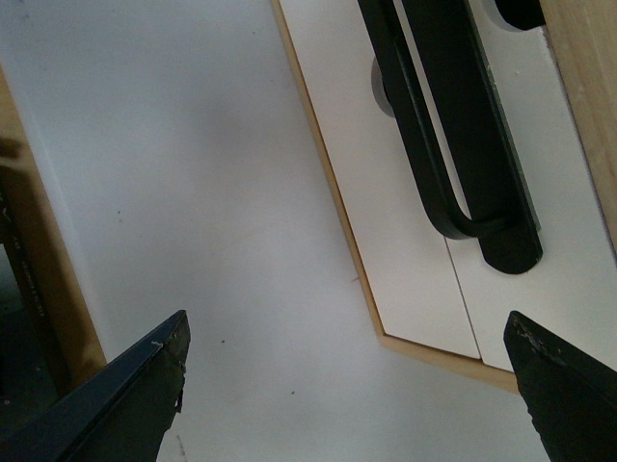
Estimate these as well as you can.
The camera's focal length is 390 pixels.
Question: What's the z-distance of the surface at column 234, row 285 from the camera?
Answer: The surface at column 234, row 285 sits about 28 cm away.

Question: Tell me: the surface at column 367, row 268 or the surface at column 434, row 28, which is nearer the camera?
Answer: Going with the surface at column 434, row 28.

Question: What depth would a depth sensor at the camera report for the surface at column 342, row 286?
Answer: It's 31 cm away.

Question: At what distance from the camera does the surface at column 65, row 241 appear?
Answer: It's roughly 25 cm from the lens.

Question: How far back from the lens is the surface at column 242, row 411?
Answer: About 27 cm.

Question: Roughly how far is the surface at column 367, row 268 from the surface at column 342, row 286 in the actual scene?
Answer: 3 cm

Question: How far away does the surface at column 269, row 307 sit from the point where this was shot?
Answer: 29 cm, roughly.

